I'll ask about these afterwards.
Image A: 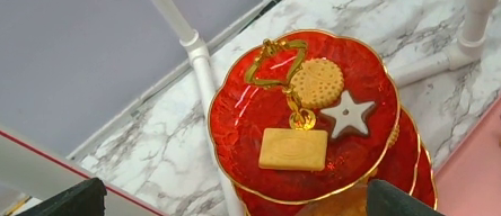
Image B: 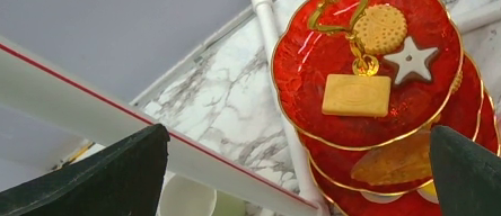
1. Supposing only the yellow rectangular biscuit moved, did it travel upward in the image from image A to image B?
yes
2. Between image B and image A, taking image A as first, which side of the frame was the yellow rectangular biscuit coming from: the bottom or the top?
the bottom
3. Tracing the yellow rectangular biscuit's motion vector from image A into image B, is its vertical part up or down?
up
